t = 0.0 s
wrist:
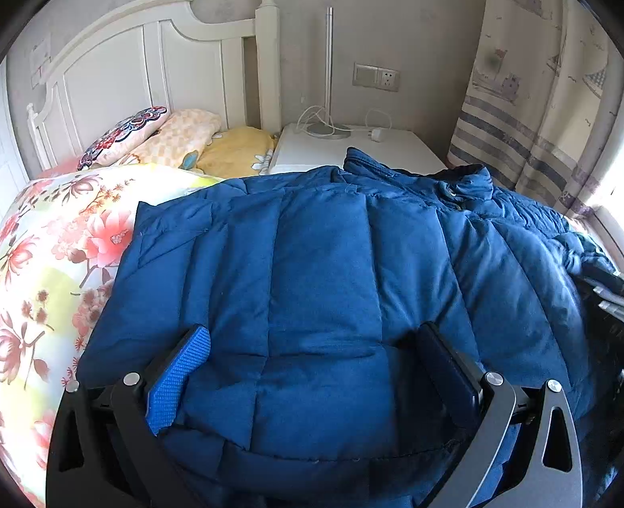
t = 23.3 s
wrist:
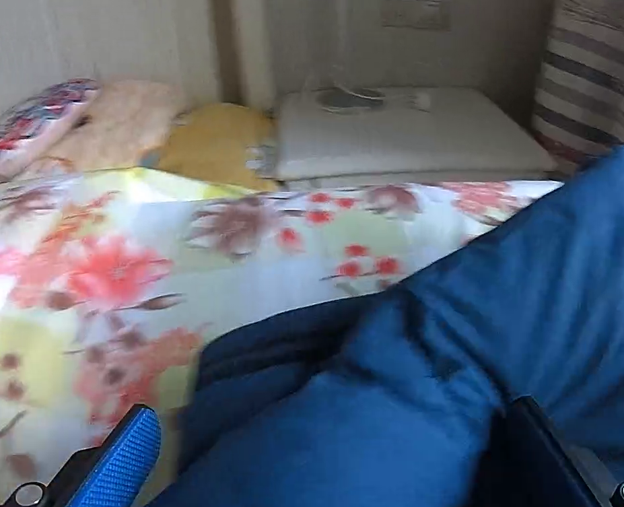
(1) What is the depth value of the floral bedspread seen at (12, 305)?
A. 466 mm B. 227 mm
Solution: B.
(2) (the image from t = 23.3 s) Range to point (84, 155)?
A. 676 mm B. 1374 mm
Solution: A.
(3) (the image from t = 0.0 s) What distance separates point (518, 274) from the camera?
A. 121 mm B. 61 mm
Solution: A.
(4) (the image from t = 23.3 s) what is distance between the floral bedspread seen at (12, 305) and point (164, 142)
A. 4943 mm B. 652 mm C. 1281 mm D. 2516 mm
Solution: B.
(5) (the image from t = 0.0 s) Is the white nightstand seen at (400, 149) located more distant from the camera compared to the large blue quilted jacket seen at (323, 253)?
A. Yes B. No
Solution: A.
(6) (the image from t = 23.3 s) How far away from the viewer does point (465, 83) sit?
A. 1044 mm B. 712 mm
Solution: A.
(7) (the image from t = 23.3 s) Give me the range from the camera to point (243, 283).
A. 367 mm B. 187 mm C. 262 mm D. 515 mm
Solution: C.
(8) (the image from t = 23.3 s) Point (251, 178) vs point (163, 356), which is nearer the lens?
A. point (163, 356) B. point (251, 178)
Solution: A.
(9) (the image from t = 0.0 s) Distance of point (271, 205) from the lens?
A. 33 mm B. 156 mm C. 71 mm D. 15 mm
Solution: B.
